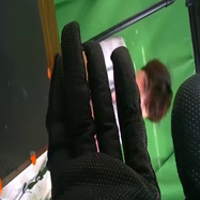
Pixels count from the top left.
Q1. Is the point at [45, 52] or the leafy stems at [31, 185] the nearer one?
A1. the leafy stems at [31, 185]

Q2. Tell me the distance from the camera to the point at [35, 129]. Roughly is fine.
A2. 292 mm

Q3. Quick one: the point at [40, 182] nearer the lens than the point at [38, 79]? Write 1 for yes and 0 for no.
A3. 1

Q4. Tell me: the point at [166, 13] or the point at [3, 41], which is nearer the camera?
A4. the point at [3, 41]

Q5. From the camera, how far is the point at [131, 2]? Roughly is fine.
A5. 1217 mm

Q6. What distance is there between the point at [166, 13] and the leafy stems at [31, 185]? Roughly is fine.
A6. 1367 mm

